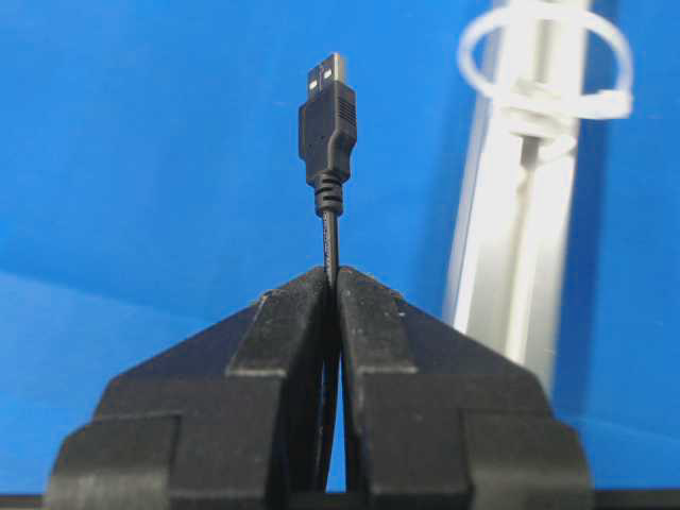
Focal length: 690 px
**Using depth, how far is the spot at pixel (469, 244) from the spot at pixel (457, 421)? In mm, please.**
It comes to 149 mm.

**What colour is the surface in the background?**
Blue

**What's the z-distance of the small dark plug at (327, 112) from the camera? In mm, please.**
I'd say 168 mm.

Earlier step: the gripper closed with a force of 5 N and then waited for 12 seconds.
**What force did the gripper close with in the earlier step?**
5 N

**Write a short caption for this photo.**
Gripper holding a USB cable

**So how far away from us is the spot at pixel (24, 252) in this picture? In mm, please.**
Maybe 228 mm.

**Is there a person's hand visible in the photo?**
No

**I'm trying to tell which is farther from the camera, the spot at pixel (527, 116) or the spot at pixel (457, 421).**
The spot at pixel (527, 116), I'd say.

